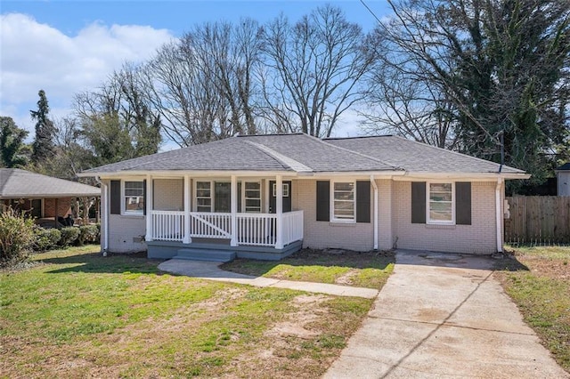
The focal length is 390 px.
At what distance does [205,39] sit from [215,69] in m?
2.57

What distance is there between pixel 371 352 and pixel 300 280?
13.7 ft

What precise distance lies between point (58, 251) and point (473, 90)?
881 inches

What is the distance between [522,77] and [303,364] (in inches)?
832

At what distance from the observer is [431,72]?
24.8m

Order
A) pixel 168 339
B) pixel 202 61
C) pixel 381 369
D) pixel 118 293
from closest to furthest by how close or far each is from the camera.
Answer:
pixel 381 369
pixel 168 339
pixel 118 293
pixel 202 61

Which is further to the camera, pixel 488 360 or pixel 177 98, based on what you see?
pixel 177 98

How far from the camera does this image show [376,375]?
4.29m

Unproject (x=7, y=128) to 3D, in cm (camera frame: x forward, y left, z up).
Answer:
(3622, 2562, 563)

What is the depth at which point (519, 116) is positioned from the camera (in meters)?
19.3

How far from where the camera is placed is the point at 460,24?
2281 centimetres

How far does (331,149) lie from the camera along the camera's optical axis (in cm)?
1498

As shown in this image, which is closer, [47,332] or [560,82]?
[47,332]

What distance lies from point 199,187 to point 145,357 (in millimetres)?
9757

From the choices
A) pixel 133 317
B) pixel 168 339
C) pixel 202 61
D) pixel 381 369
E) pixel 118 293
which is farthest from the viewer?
pixel 202 61

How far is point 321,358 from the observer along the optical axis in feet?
15.5

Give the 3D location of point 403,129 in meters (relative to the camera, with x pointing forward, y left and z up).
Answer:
(27.30, -8.21, 4.18)

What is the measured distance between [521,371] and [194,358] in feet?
12.3

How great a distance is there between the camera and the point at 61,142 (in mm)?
34906

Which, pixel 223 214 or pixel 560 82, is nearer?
pixel 223 214

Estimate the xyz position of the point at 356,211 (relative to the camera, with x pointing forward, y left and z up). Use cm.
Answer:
(1270, -232, -71)

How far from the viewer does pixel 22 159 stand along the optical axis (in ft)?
118

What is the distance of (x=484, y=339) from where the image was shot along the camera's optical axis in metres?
5.37
